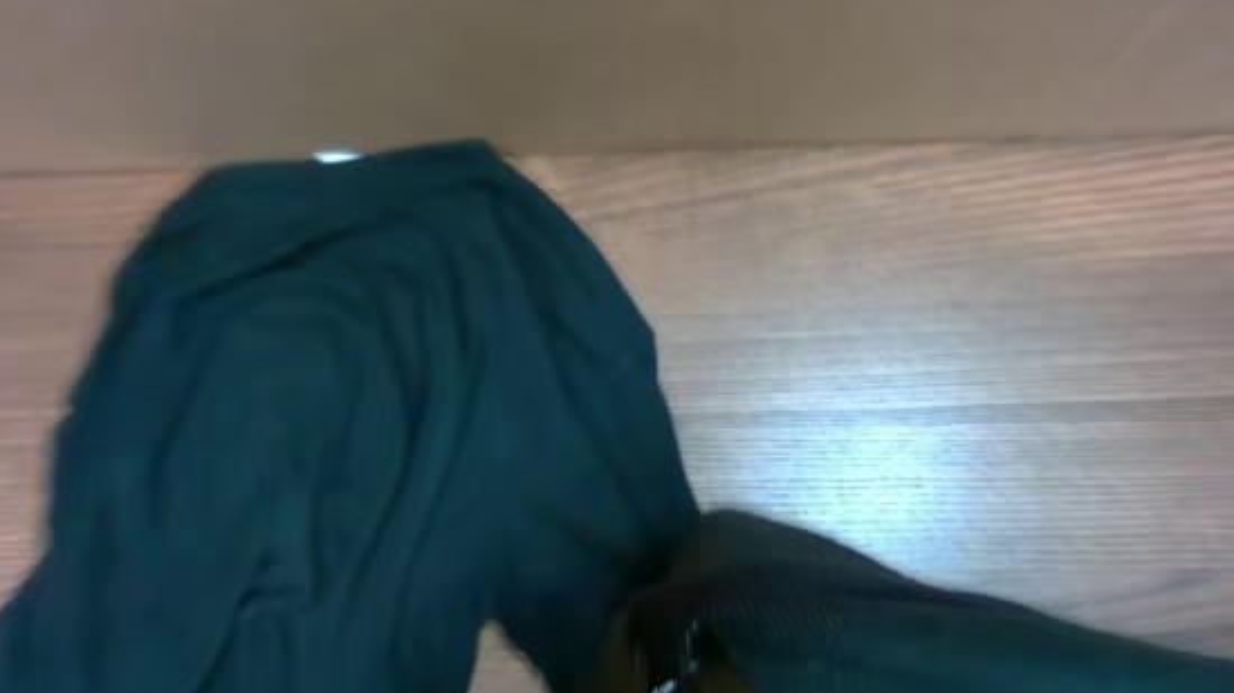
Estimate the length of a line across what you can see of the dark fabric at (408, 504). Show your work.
True size ≈ 33.0 cm
Edge pixels: (84, 374), (623, 591)
Size in pixels = √((623 - 84)² + (591 - 374)²) = 581 px
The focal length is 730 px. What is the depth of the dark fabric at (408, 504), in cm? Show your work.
Depth = focal length × true size / size in pixels = 730 × 33.0 / 581 = 41.5 cm
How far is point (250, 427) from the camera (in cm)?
41.1
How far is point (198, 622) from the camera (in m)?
0.38
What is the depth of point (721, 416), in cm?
41.2
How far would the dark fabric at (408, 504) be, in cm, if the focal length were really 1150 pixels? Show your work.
Depth = focal length × true size / size in pixels = 1150 × 33.0 / 581 = 65.3 cm
